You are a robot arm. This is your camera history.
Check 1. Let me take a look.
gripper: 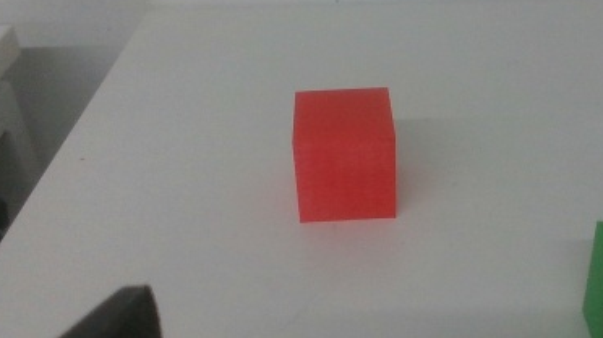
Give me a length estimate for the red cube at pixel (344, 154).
7.1 cm
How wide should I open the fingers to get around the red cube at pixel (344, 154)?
5.0 cm
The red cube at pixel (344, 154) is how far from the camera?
35.7 cm
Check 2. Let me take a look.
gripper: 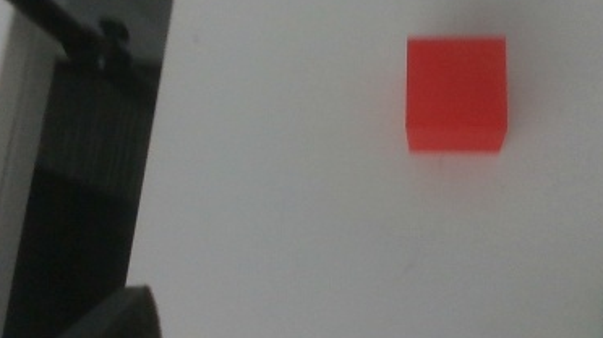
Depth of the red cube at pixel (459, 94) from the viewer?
35.4 cm
